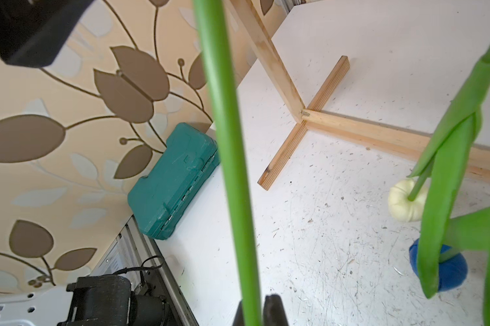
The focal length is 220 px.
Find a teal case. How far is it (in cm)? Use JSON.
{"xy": [162, 193], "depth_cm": 48.8}
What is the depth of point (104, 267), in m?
0.59
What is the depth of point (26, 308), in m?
0.29
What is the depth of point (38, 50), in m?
0.10
